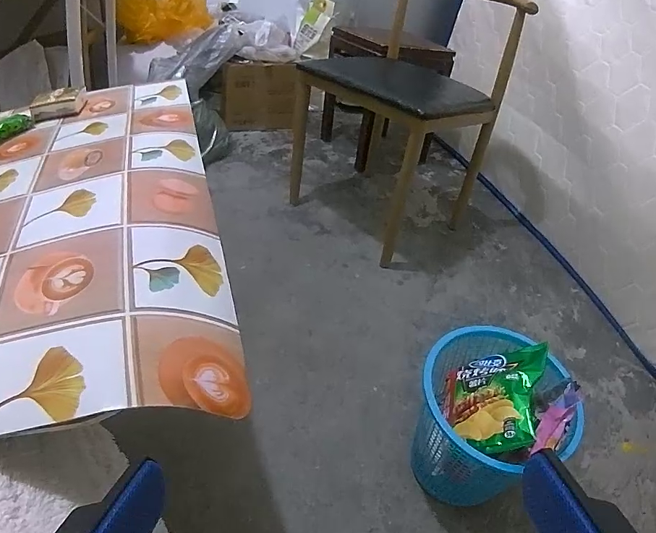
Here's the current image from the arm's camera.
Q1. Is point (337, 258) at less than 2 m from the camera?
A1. yes

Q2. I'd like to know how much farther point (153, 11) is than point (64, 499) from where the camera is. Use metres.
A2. 1.36 m

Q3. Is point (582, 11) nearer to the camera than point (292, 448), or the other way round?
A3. point (292, 448)

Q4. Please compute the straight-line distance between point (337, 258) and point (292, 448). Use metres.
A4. 0.53 m

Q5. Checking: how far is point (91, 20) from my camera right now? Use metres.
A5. 1.39 m

